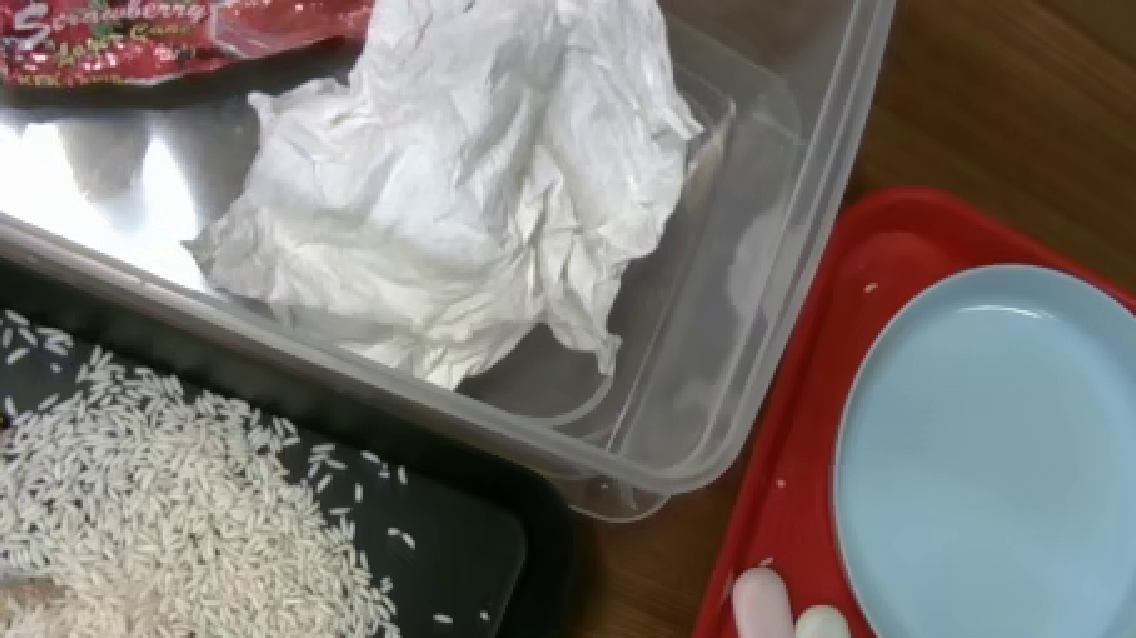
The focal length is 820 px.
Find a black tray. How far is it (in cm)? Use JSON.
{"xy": [486, 571], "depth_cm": 27.5}
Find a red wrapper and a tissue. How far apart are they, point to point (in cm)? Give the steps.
Red wrapper: at (58, 36), depth ≈ 24.5 cm
Tissue: at (464, 183), depth ≈ 24.4 cm
Gap across the image ≈ 13.3 cm
Depth gap = 24.5 - 24.4 = 0.1 cm
Straight-line distance = √(gap across the image² + depth gap²) = √(13.3² + 0.1²) = 13.3 cm
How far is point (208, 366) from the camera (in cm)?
25.3
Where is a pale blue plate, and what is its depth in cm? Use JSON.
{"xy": [1027, 484], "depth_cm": 34.1}
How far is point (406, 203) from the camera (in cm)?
24.2
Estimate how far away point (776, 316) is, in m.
0.20
